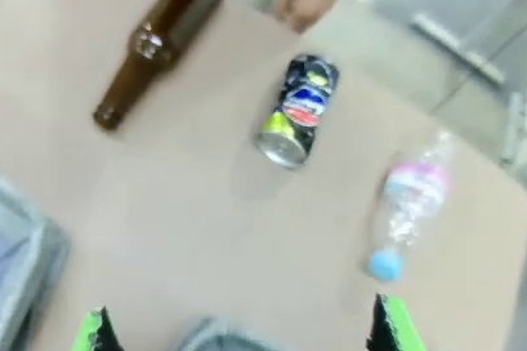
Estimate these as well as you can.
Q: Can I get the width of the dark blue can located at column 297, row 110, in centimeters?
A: roughly 4.4 centimeters
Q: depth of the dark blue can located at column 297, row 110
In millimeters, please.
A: Looks like 422 millimeters.
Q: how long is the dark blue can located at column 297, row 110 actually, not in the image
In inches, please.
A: I make the dark blue can located at column 297, row 110 about 4.4 inches.
